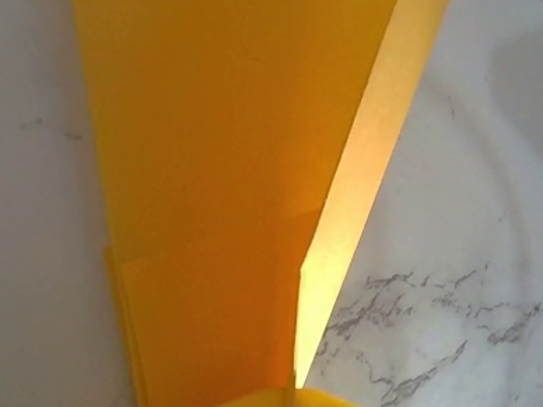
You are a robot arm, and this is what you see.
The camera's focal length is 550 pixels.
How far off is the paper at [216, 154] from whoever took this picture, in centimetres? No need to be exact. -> 9cm
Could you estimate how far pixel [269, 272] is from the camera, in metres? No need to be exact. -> 0.09m
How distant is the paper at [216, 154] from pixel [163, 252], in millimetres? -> 18mm
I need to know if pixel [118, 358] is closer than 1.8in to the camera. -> Nope
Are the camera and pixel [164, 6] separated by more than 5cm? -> Yep
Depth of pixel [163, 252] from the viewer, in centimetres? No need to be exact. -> 8cm
